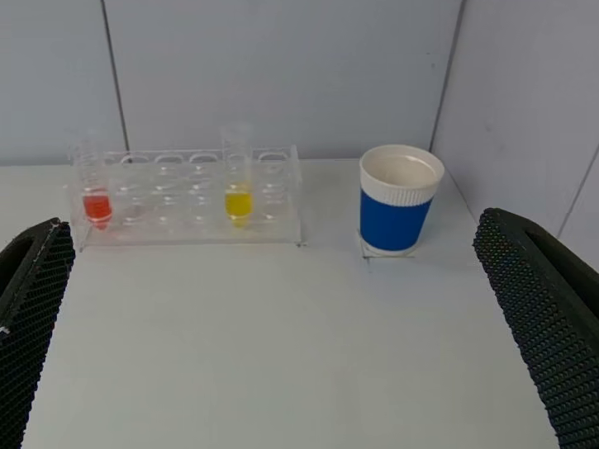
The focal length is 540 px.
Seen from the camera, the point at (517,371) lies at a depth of 45.2 cm.
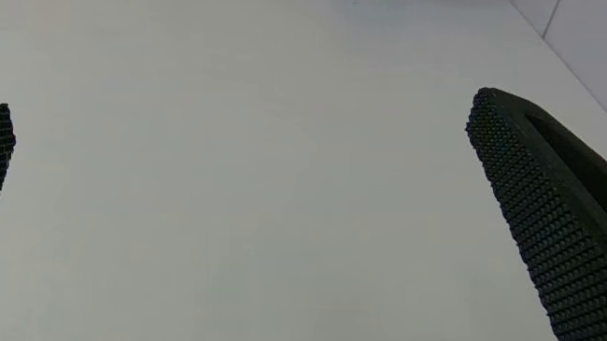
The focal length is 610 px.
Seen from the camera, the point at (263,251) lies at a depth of 28.8 cm.
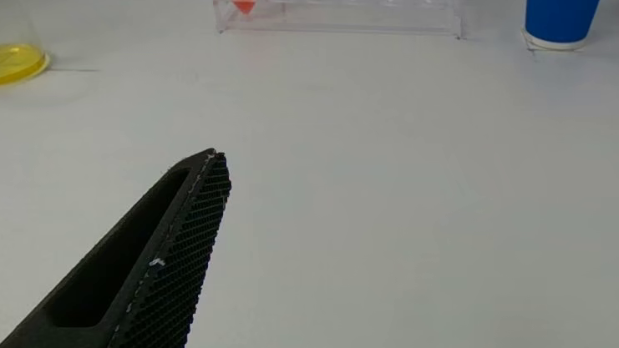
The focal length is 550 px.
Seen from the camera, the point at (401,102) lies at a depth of 42.2 cm.
